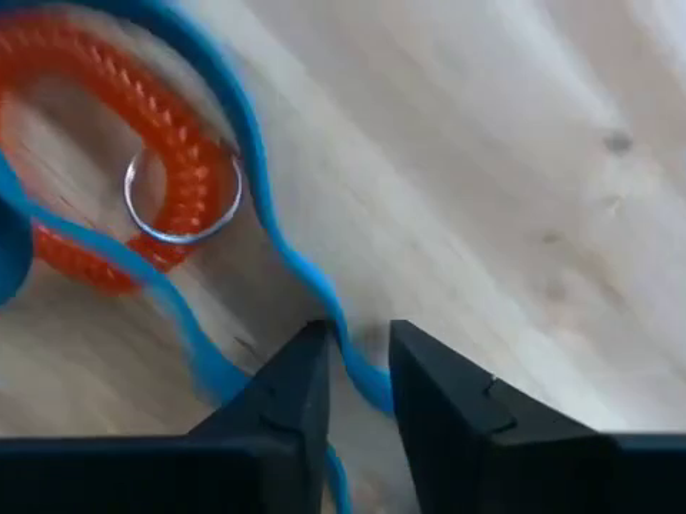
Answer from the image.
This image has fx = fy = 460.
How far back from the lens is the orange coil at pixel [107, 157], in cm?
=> Its depth is about 9 cm.
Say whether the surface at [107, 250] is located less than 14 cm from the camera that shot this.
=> yes
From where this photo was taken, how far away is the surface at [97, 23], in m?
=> The surface at [97, 23] sits about 0.08 m away.
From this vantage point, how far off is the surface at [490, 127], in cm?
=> Somewhere near 10 cm.
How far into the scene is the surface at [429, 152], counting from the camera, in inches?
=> 4 in, roughly.
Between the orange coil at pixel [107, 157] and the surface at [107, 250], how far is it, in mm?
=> approx 19 mm
